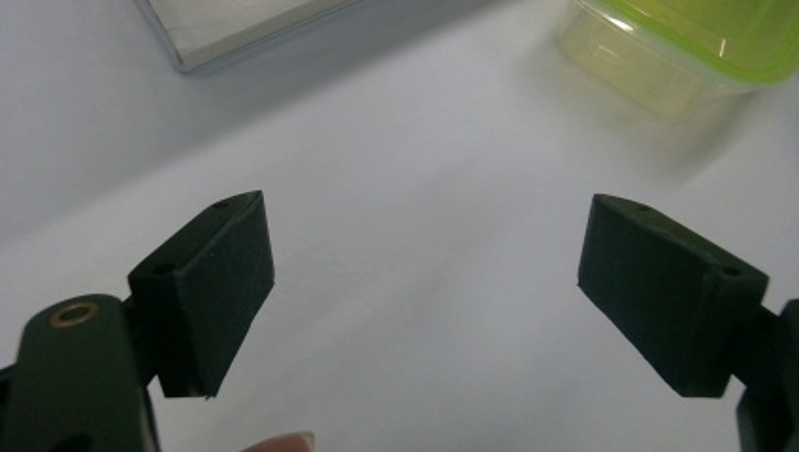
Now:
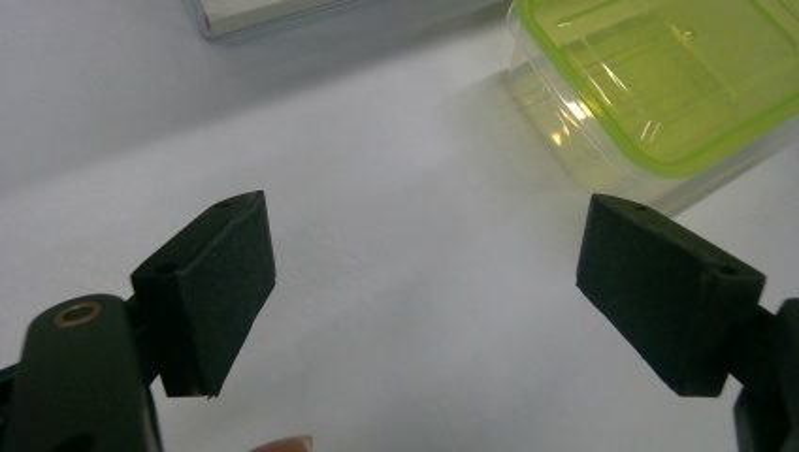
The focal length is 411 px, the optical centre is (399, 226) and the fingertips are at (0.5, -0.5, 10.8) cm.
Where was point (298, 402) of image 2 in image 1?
[301, 406]
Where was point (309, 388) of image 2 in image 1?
[311, 393]
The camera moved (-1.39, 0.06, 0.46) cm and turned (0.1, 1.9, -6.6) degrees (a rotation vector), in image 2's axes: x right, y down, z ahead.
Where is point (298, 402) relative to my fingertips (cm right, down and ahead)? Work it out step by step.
Match in image 1: (301, 406)
Lens distortion: small
Without the rotation = (301, 406) rotated by (-0.1, -1.9, 6.6) degrees = (266, 395)
Shift in x = 266 − 298 = -32 px
Pixels from centre = 266 − 399 = -133 px
Depth = (focal length × move right − pixels from centre × move ahead) ÷ shift = (411 × (-1.39) − (-133) × 0.46) ÷ (-32) = (-571.29 − (-61.18)) ÷ (-32) = -510.11 ÷ (-32) = 15.9 cm
Right of the camera = (x − centre x) × depth ÷ focal length = (298 − 399) × 15.9 ÷ 411 = -3.9 cm
Down from the camera = (y − centre y) × depth ÷ focal length = (402 − 226) × 15.9 ÷ 411 = 6.8 cm
Offset = (right, down, depth) − fingertips = (-3.9, 6.8, 15.9) − (0.5, -0.5, 10.8) = (-4.4, 7.3, 5.1) cm
Would the fingertips close on that exact spot? no
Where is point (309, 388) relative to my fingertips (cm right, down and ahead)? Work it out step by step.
Match in image 1: (311, 393)
Lens distortion: small
Without the rotation = (311, 393) rotated by (-0.1, -1.9, 6.6) degrees = (278, 383)
Shift in x = 278 − 309 = -31 px
Pixels from centre = 278 − 399 = -121 px
Depth = (focal length × move right − pixels from centre × move ahead) ÷ shift = (411 × (-1.39) − (-121) × 0.46) ÷ (-31) = (-571.29 − (-55.66)) ÷ (-31) = -515.63 ÷ (-31) = 16.6 cm
Right of the camera = (x − centre x) × depth ÷ focal length = (309 − 399) × 16.6 ÷ 411 = -3.6 cm
Down from the camera = (y − centre y) × depth ÷ focal length = (388 − 226) × 16.6 ÷ 411 = 6.5 cm
Offset = (right, down, depth) − fingertips = (-3.6, 6.5, 16.6) − (0.5, -0.5, 10.8) = (-4.1, 7.0, 5.8) cm
Would the fingertips close on that exact spot? no
